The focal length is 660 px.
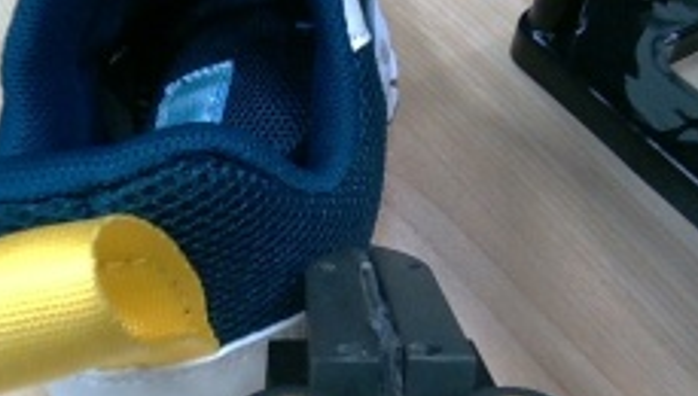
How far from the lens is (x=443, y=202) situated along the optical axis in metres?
0.20

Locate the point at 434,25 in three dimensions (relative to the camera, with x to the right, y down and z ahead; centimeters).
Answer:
(3.1, -6.3, 25.4)

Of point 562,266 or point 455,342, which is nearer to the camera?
point 455,342

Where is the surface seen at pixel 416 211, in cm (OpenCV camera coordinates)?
(2.0, 0.4, 20.3)

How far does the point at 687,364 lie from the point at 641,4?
4.99 inches

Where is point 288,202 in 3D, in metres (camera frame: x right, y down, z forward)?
(-0.010, 0.001, 0.103)

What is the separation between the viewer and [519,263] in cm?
19.1

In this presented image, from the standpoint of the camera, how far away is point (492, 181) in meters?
0.21

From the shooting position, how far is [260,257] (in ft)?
0.33

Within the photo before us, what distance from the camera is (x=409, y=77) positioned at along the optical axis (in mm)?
238

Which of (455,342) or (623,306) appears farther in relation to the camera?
(623,306)

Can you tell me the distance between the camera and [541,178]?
209 mm

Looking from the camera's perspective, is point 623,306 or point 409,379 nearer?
point 409,379

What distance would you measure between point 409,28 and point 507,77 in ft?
0.14

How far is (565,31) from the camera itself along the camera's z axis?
22.9 centimetres

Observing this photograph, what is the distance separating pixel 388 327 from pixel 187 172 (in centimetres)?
4.3

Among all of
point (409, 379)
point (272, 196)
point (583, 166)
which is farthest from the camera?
point (583, 166)

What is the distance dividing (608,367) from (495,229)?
0.05m

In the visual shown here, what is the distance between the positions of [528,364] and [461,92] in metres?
0.10

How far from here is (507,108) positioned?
0.23 meters

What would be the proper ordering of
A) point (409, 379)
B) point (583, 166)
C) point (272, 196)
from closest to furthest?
point (409, 379) < point (272, 196) < point (583, 166)

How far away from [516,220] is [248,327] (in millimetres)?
115

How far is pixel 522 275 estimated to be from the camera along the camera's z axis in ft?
0.62
